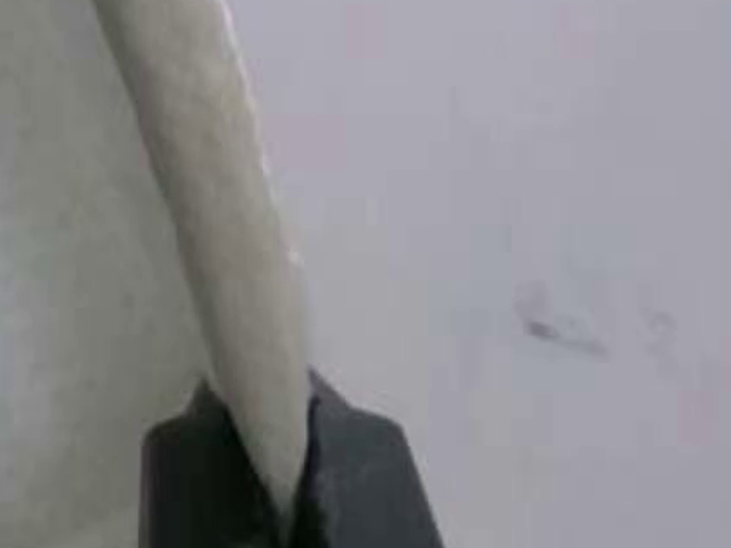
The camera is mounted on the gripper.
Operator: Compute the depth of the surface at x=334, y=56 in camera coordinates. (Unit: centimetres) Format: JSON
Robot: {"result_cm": 139}
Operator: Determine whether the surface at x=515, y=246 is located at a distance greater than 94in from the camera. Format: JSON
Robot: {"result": false}
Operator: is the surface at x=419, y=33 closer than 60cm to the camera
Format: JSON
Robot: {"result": false}
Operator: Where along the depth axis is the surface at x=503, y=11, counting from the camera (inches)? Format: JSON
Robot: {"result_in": 45}
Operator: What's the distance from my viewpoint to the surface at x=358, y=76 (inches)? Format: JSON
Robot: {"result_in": 53}
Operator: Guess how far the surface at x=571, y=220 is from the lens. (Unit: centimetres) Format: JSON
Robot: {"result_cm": 102}
